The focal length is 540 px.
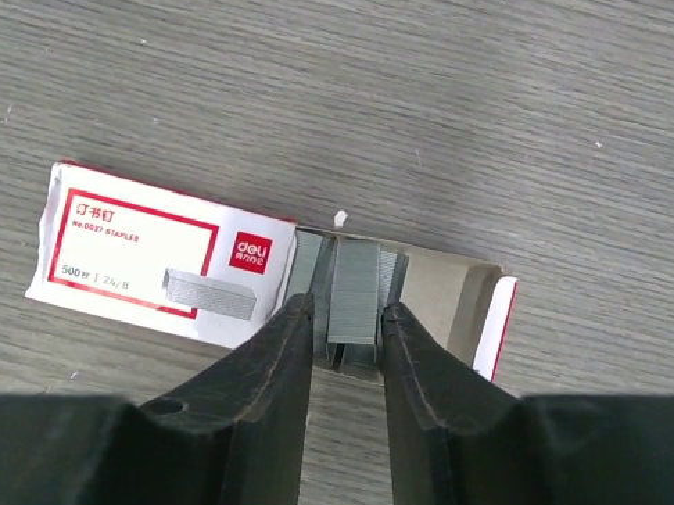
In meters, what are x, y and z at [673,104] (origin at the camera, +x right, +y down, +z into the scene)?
(0.103, -0.045, 0.161)

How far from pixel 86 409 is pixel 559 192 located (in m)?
0.154

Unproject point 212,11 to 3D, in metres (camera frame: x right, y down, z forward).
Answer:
(-0.037, -0.071, 0.160)

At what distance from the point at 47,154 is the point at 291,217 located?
0.074 meters

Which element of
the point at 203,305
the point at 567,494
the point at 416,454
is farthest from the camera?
the point at 203,305

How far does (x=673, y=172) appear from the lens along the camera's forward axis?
16.2 centimetres

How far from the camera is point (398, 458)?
10.1 cm

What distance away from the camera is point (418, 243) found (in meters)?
0.162

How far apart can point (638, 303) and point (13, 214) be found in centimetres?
19.0

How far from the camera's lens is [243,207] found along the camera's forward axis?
16.2cm

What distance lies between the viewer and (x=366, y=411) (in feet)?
0.538

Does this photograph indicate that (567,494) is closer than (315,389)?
Yes

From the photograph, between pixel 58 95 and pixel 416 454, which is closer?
pixel 416 454

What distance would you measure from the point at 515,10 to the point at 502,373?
0.360 feet

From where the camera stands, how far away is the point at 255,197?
0.531ft

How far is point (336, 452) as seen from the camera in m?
0.165

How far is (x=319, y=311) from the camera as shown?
150 mm

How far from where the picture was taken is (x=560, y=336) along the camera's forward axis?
6.43 inches

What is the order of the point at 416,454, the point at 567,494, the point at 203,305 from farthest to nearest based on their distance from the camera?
the point at 203,305, the point at 416,454, the point at 567,494

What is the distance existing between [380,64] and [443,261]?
0.061 metres

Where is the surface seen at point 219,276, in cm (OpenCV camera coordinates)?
(-3.2, 0.7, 15.1)
